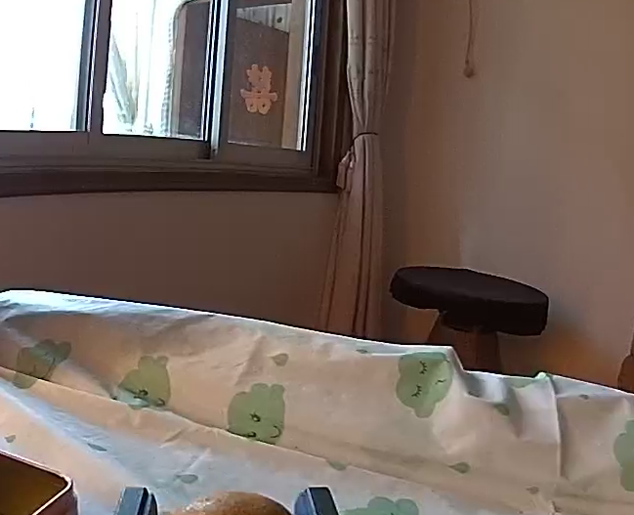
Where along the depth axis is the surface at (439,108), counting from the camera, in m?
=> 2.587 metres.
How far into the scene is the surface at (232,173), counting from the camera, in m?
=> 1.949 metres.
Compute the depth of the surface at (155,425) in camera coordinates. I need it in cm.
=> 39.7 centimetres.
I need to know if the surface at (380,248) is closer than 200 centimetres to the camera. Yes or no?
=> No.
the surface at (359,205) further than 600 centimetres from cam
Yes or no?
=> No.
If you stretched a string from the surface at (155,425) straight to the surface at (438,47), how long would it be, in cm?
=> 249.8 centimetres.
